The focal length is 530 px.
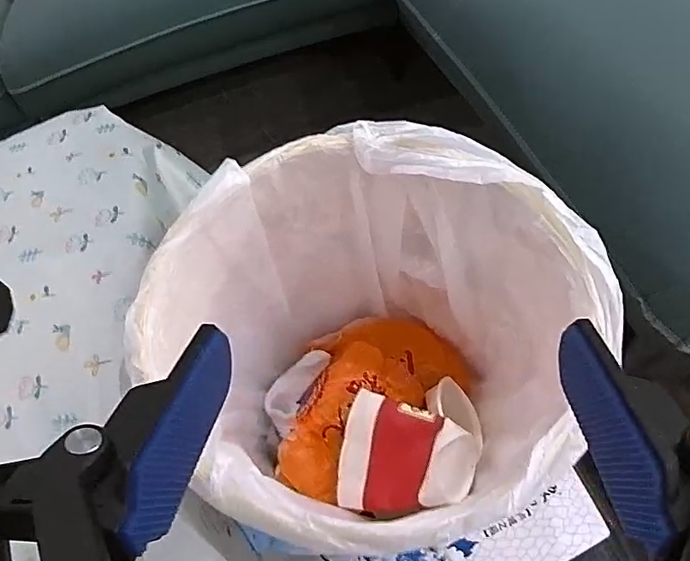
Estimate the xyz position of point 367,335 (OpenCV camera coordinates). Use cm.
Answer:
(1.9, 4.7, 45.4)

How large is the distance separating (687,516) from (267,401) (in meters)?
0.400

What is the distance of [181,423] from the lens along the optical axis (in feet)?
0.310

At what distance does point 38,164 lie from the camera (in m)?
0.402

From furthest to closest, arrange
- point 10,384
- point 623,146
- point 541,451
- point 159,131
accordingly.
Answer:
point 159,131 → point 623,146 → point 10,384 → point 541,451

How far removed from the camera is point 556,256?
0.291 m

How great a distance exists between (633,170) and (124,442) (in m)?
0.481

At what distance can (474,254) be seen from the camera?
1.192 ft

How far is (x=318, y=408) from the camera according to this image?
15.59 inches

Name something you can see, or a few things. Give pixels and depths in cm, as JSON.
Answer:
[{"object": "crumpled orange plastic wrapper", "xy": [383, 349], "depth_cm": 44.5}, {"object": "white plastic-lined round bin", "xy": [392, 211], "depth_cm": 37.2}, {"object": "red-and-white paper cup", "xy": [400, 443], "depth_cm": 34.7}]

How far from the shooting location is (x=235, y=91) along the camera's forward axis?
1.107 m

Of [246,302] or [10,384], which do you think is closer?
[10,384]

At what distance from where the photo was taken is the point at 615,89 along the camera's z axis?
0.452m

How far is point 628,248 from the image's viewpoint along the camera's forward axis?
17.33 inches

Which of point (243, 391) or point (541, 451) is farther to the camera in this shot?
point (243, 391)

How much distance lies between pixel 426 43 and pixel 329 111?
1.232ft

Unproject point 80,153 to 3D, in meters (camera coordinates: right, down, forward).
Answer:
(-0.227, -0.098, 0.401)

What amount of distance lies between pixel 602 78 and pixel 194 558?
52.9 cm
